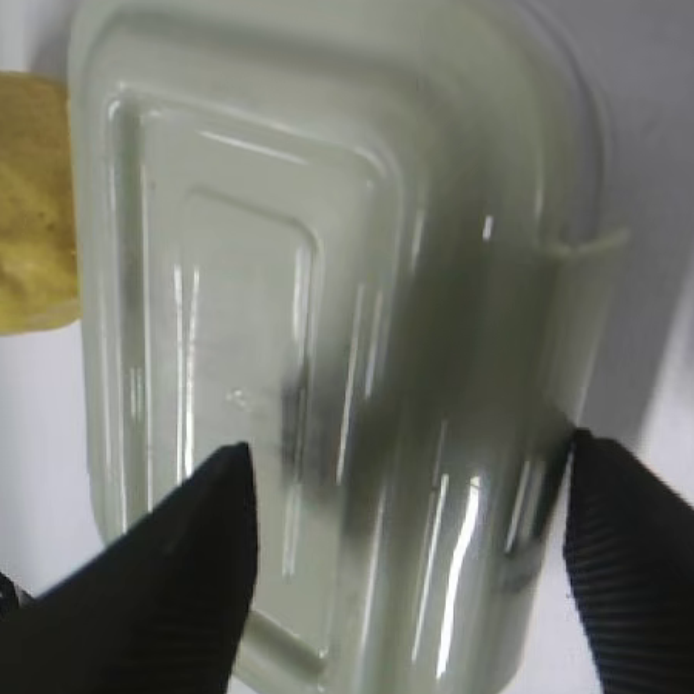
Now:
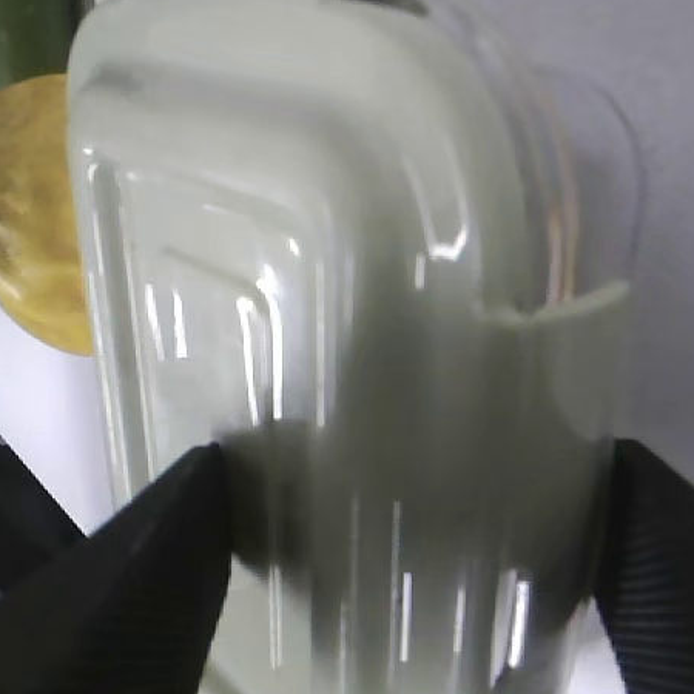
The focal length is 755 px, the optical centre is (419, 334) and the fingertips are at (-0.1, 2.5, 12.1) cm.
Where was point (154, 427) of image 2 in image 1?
[158, 361]
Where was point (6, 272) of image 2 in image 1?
out of view
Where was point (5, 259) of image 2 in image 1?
out of view
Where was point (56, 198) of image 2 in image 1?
out of view
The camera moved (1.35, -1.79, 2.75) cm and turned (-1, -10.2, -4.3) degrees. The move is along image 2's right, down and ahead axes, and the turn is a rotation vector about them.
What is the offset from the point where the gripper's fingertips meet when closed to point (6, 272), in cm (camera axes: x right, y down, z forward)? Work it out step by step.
Same point in image 1: out of view, so can't triangulate
Depth by eye ~ 18.6 cm
Right of the camera = (x - centre x) * depth / focal length = (6 - 419) * 18.6 / 755 = -10.2 cm
Down from the camera = (y - centre y) * depth / focal length = (272 - 334) * 18.6 / 755 = -1.5 cm
From the fingertips = (right, down, depth) - fingertips = (-10.2, -1.5, 18.6) - (-0.1, 2.5, 12.1) = (-10.1, -4.0, 6.5) cm
Between the fingers? no
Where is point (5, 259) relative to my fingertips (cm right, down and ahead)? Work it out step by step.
Same point in image 1: out of view, so can't triangulate
Depth by eye ~ 18.5 cm
Right of the camera = (x - centre x) * depth / focal length = (5 - 419) * 18.5 / 755 = -10.1 cm
Down from the camera = (y - centre y) * depth / focal length = (259 - 334) * 18.5 / 755 = -1.8 cm
From the fingertips = (right, down, depth) - fingertips = (-10.1, -1.8, 18.5) - (-0.1, 2.5, 12.1) = (-10.0, -4.3, 6.4) cm
Between the fingers? no
